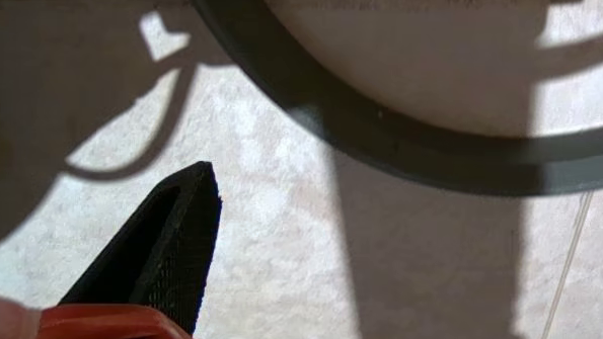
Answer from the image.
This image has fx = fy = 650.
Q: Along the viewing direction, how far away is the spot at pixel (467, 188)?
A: 23.6 centimetres
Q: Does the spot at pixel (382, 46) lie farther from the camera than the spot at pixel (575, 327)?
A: nope
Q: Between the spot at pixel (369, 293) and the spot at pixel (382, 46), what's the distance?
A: 12.6 centimetres
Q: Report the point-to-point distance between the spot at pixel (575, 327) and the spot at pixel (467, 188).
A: 14.1 centimetres
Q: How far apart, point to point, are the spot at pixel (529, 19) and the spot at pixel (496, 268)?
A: 12.5 centimetres
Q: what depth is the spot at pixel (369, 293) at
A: 30.1 centimetres
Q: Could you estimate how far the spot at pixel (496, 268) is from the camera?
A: 29.3 centimetres
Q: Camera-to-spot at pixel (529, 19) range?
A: 21.6 centimetres
